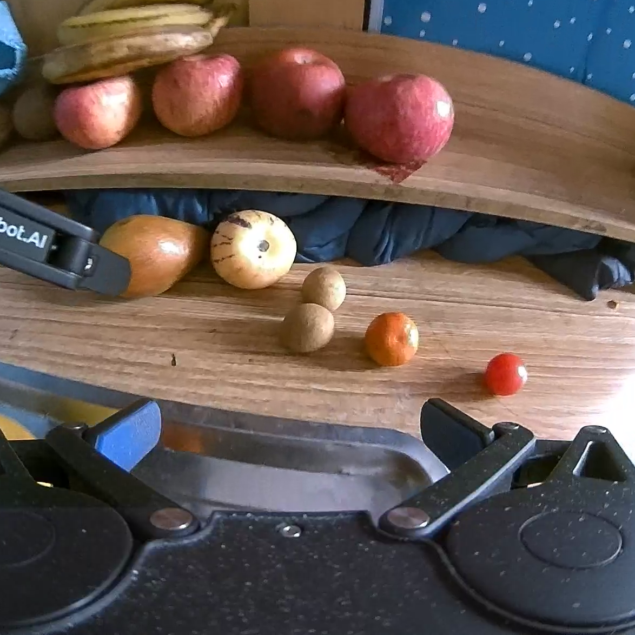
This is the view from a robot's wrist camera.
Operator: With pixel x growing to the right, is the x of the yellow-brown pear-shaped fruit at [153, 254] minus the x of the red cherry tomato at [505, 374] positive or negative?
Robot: negative
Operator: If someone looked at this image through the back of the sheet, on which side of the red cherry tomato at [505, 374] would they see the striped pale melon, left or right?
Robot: right
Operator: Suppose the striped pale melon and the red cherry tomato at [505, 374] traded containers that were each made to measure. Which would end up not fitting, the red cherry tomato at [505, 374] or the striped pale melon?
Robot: the striped pale melon
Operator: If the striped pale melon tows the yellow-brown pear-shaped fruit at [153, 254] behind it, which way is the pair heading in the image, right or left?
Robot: right
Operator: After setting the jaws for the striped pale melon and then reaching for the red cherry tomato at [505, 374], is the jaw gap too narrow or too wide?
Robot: too wide
